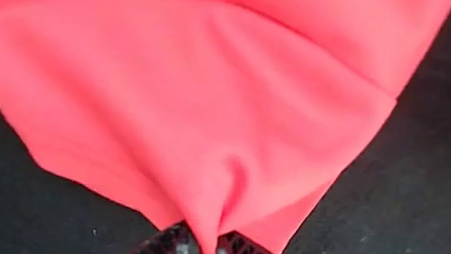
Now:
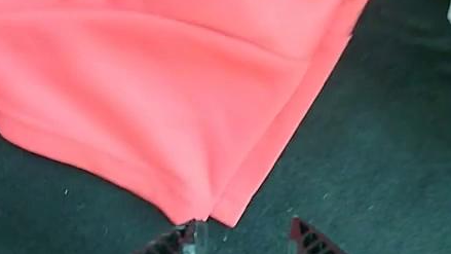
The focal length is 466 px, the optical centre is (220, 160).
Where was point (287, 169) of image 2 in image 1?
[324, 211]
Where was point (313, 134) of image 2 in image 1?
[354, 177]
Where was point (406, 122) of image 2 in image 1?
[450, 168]
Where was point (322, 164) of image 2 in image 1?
[361, 207]
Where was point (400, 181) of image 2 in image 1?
[440, 225]
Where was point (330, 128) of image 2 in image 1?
[371, 172]
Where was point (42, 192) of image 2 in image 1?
[70, 231]
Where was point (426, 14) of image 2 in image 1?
out of view
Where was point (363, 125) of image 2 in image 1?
[405, 170]
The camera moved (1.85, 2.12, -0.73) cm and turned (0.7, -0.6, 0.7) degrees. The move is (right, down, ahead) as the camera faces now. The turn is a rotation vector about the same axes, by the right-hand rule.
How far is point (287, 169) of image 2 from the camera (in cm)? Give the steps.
In image 1: (324, 211)
Lens distortion: small
Corrected for the turn = (324, 211) rotated by (-0.7, 0.6, -0.7) degrees = (330, 216)
Disparity in y = 216 - 169 = 47 px
Pixels from centre = 216 - 160 = 56 px
Depth = (focal length · move down - pixels from centre · move ahead) / disparity = (466 · 2.12 - 56 · (-0.73)) / 47 = (987.92 - (-40.88)) / 47 = 1028.8 / 47 = 21.9 cm
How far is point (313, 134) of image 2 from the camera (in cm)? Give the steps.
In image 1: (354, 177)
Lens distortion: small
Corrected for the turn = (354, 177) rotated by (-0.7, 0.6, -0.7) degrees = (360, 181)
Disparity in x = 360 - 313 = 47 px
Pixels from centre = 360 - 220 = 140 px
Depth = (focal length · move right - pixels from centre · move ahead) / disparity = (466 · 1.85 - 140 · (-0.73)) / 47 = (862.1 - (-102.2)) / 47 = 964.3 / 47 = 20.5 cm
